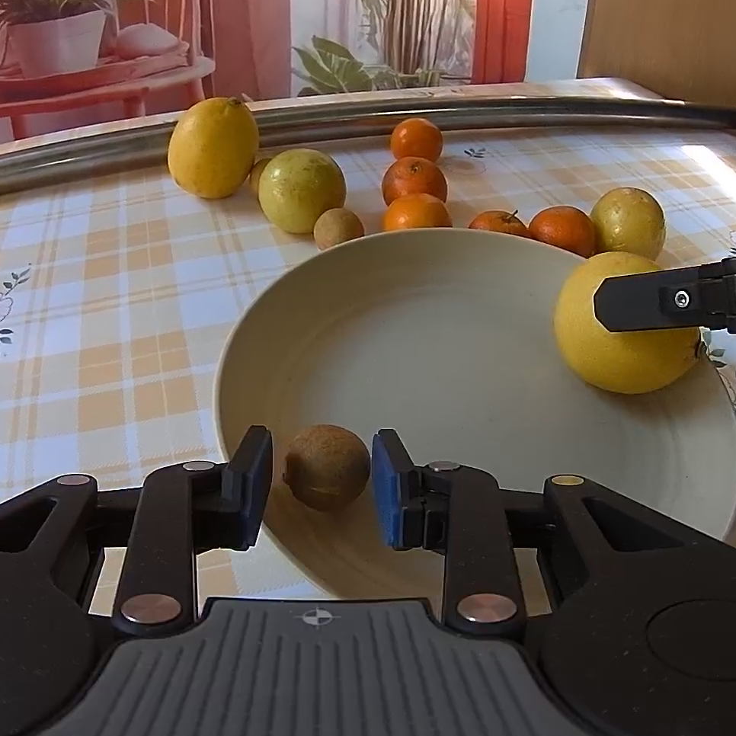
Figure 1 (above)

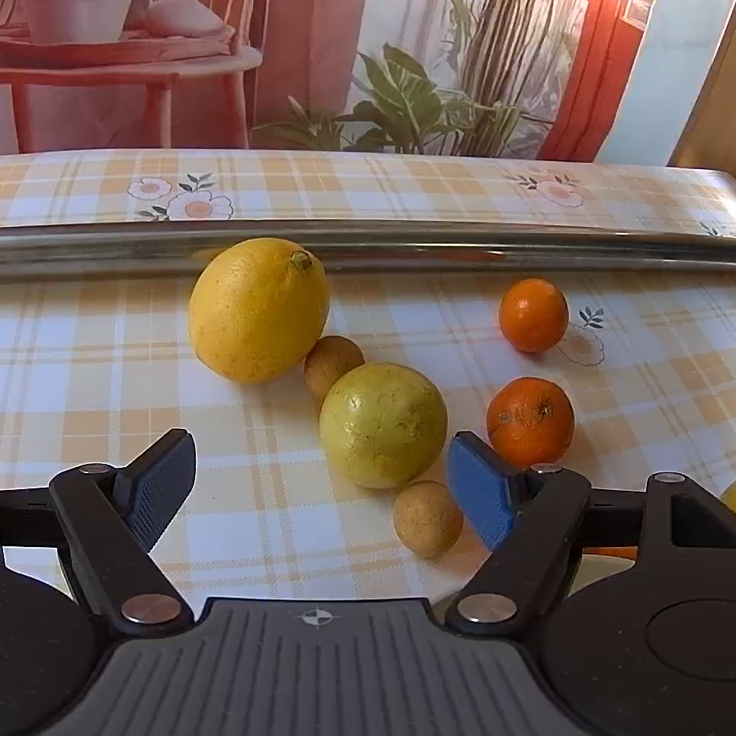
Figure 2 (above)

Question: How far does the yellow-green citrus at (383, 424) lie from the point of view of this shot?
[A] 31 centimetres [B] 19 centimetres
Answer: B

